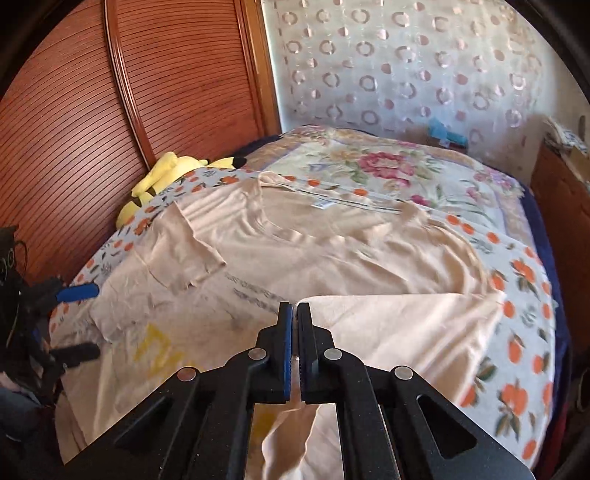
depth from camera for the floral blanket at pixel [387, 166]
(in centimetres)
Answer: 87.4 cm
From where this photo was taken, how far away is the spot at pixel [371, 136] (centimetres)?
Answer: 112.9 cm
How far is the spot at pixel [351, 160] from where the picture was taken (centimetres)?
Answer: 94.5 cm
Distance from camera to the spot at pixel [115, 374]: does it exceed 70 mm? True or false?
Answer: true
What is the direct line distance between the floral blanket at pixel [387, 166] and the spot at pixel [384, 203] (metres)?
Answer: 0.716 m
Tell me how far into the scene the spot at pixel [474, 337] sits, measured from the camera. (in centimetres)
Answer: 13.3 cm
